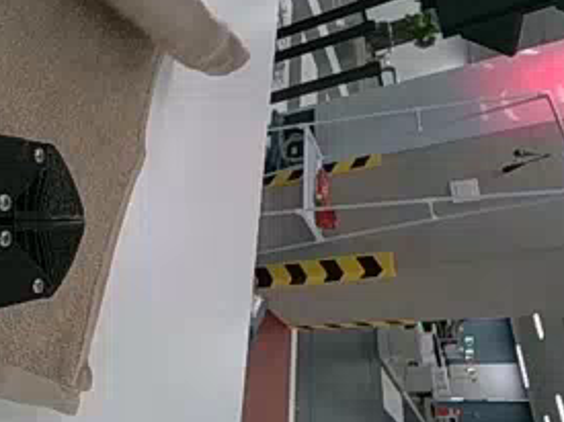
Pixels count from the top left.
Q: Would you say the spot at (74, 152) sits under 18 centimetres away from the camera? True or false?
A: False
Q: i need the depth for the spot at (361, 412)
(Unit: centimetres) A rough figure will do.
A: 492 centimetres
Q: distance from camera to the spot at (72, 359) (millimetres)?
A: 263 millimetres
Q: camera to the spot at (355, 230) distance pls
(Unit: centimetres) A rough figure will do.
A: 233 centimetres
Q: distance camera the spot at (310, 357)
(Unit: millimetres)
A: 3472 millimetres
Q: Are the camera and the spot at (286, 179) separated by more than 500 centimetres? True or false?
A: False
